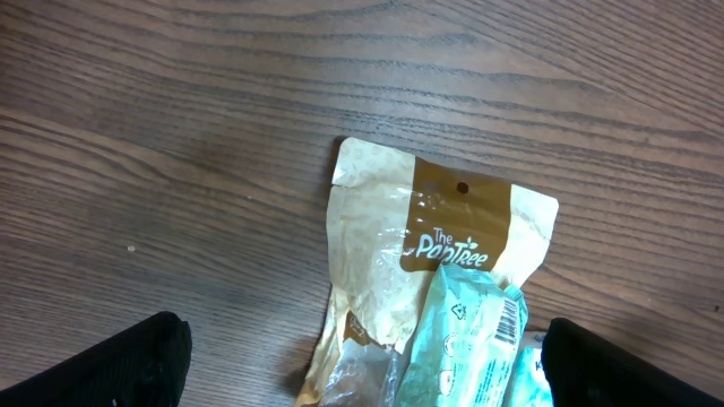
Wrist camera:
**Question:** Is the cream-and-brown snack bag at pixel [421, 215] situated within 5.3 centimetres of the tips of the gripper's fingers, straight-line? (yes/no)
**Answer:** No

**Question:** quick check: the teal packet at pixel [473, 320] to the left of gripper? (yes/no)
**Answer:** No

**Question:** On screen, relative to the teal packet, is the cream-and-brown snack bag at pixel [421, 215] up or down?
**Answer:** Up

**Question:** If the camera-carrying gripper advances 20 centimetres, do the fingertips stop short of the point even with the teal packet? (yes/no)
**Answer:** No

